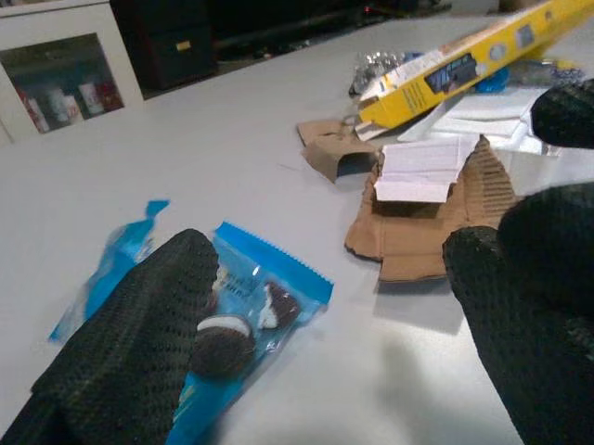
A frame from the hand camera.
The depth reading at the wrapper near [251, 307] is 180 mm.
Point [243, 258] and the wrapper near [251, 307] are 35 mm apart.
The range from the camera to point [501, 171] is 241 mm.
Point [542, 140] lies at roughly 128 mm from the camera.
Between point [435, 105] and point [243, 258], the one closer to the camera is point [243, 258].
